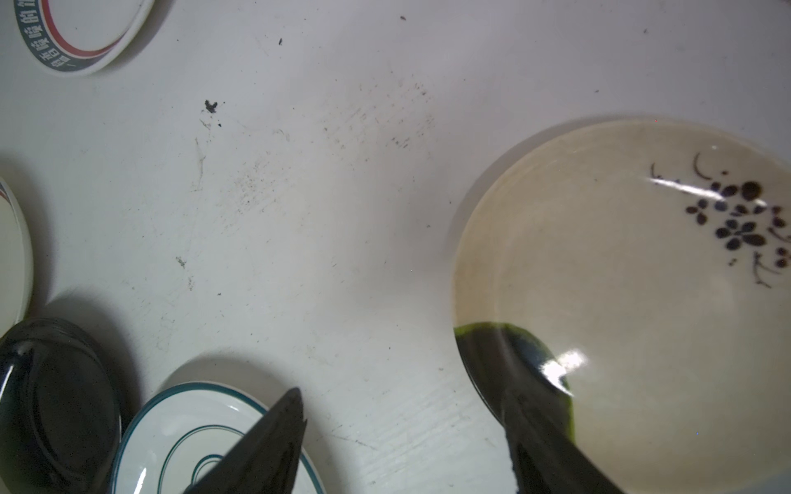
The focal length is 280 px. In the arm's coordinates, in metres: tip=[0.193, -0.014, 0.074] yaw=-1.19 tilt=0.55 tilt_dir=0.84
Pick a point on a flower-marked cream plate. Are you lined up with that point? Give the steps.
Flower-marked cream plate: pixel (624, 258)
Spot straight below the gripper: (428, 341)
Gap right in the picture ≈ 0.097 m
Gap up in the picture ≈ 0.045 m
Picture right, in the arm's axes = (cos(yaw), sin(yaw)) = (cos(-1.19), sin(-1.19)) = (0.372, -0.928)
Picture up, in the arm's axes = (-sin(yaw), cos(yaw)) = (0.928, 0.372)
Move = gap right × picture right + gap up × picture up = 0.097 × (0.372, -0.928) + 0.045 × (0.928, 0.372) = (0.078, -0.073) m
New position = tip + move = (0.193, -0.014) + (0.078, -0.073) = (0.271, -0.087) m
Length of the move = √(0.078² + (-0.073)²) = 0.107 m
Lined up (within 0.02 m)? 0.107 ≥ 0.02, so no
